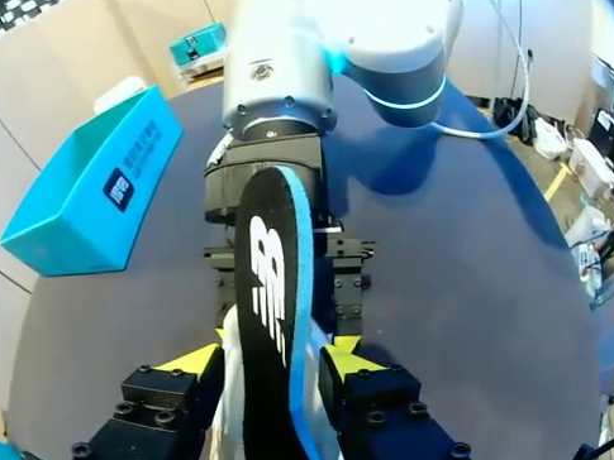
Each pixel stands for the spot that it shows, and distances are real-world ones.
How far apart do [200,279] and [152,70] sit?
259.7cm

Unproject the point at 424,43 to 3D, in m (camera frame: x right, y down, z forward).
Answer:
(0.097, -0.146, 0.158)

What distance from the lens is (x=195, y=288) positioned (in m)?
0.293

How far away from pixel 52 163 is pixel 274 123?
0.611 m

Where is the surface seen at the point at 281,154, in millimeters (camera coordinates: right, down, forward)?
(-15, -48, 166)

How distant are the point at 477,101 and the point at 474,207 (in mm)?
2148

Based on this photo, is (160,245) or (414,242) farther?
(160,245)

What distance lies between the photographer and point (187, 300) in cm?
28.5

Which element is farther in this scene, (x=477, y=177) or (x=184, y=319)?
(x=477, y=177)

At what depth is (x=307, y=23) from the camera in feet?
0.589

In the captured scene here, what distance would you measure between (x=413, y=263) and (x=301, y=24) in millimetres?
254

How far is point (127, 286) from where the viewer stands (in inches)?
12.21

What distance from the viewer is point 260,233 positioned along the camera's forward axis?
10.2 cm

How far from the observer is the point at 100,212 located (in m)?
0.290

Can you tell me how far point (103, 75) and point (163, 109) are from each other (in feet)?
6.817

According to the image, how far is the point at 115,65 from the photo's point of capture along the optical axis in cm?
157.3

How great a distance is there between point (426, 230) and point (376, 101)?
0.152 meters

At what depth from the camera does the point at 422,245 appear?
280 millimetres

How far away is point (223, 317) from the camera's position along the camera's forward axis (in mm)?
202

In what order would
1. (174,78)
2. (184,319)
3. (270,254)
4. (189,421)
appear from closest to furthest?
(189,421) → (270,254) → (184,319) → (174,78)

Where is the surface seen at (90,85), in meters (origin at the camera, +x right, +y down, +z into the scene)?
(-1.748, -1.283, 1.448)

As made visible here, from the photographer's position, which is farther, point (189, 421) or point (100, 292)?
point (100, 292)

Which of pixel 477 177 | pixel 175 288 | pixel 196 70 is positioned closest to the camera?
pixel 175 288
